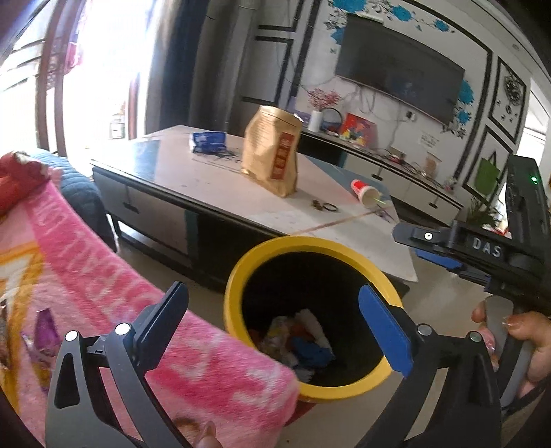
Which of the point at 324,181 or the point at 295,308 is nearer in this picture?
the point at 295,308

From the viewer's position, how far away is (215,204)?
54.5cm

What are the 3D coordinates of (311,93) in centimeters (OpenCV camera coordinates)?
(34.8, -126.6, 170.7)

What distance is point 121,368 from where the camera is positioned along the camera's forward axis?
1.63 inches

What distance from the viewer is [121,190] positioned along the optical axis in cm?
64.0

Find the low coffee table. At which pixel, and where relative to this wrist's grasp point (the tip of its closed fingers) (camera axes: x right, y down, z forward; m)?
[213,193], offset (-0.174, -0.129, 0.452)

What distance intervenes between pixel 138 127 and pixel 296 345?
1.881 metres

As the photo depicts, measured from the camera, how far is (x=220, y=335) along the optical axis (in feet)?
0.533

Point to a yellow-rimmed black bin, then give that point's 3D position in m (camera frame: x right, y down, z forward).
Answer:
[240,269], at (-0.046, 0.059, 0.286)

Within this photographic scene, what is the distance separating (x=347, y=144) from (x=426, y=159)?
911 mm

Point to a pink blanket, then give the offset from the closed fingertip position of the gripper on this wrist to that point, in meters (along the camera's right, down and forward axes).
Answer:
[103, 276], offset (-0.178, 0.017, 0.032)

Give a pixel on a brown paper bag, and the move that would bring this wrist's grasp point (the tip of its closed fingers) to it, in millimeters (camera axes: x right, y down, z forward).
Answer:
(271,152), offset (-7, -247, 448)

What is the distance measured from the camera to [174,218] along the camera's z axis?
0.616m

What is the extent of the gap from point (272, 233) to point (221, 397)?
41.3cm

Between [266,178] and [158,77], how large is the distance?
4.581 feet

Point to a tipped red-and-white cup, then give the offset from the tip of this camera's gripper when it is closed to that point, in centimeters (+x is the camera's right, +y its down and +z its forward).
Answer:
[365,191], offset (32.4, -15.9, 57.2)

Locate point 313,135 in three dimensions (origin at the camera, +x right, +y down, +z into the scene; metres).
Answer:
(0.329, -0.763, 1.637)

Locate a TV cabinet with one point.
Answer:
[396, 172]

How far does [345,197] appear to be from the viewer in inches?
29.54

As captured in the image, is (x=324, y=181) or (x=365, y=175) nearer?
(x=324, y=181)

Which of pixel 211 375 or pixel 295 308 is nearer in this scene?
pixel 211 375

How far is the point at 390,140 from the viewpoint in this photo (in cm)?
174.3

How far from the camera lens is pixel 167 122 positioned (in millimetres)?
1485
